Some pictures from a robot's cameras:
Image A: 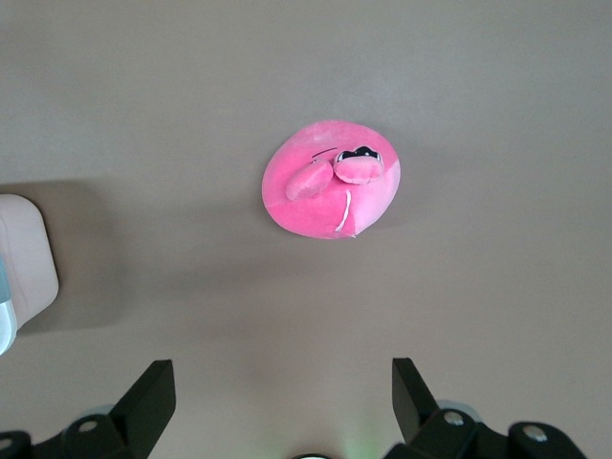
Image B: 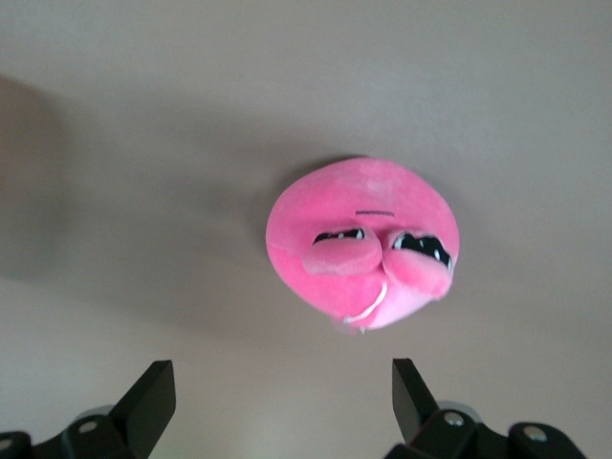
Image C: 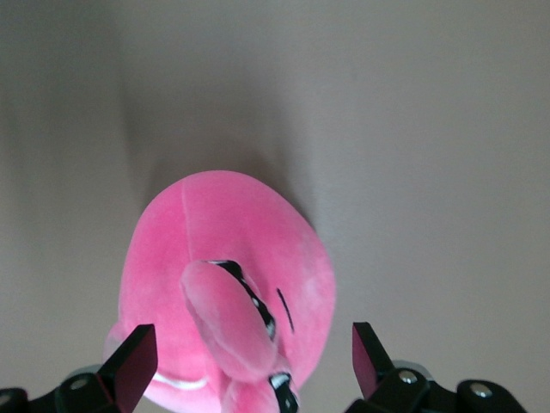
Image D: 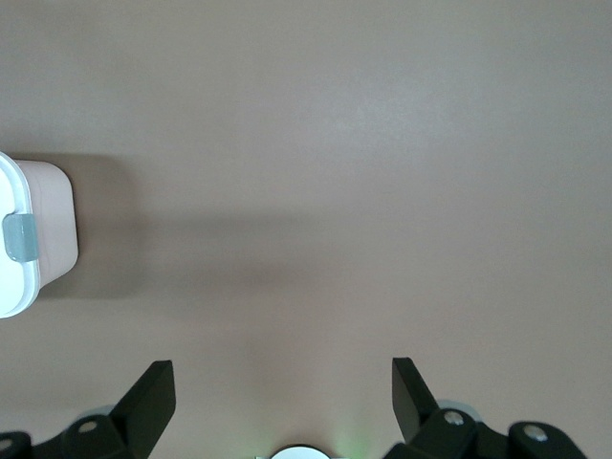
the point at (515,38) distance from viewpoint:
56.2 cm.
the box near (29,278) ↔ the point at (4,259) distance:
3.9 cm.
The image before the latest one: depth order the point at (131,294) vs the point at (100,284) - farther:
The point at (100,284).
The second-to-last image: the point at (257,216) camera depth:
21.6 cm.
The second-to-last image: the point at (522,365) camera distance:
33.4 cm.
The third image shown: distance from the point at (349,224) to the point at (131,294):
19.8 cm.
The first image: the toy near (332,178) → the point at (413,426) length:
33.4 cm.
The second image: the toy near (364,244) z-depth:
26.5 cm.
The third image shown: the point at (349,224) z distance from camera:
31.6 cm.
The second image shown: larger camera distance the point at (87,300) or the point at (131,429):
The point at (87,300).
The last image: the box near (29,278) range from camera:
50.8 cm.
